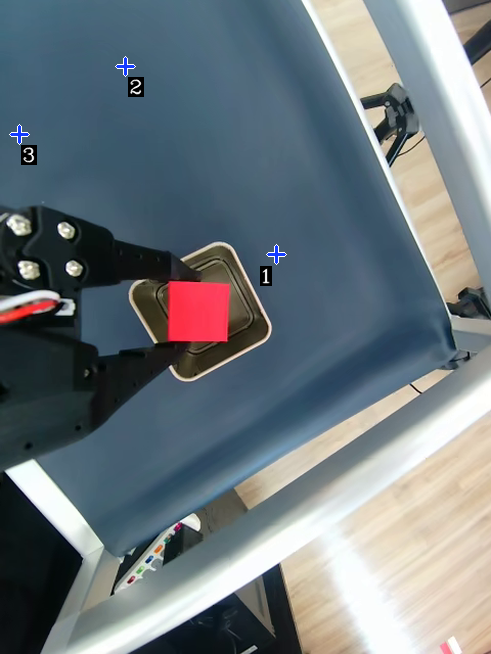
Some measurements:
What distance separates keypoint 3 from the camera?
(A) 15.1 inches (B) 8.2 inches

B

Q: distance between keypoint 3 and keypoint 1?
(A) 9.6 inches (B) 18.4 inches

A

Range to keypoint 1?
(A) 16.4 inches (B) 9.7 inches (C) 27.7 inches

B

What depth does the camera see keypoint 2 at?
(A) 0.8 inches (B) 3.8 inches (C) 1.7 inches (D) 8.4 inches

D

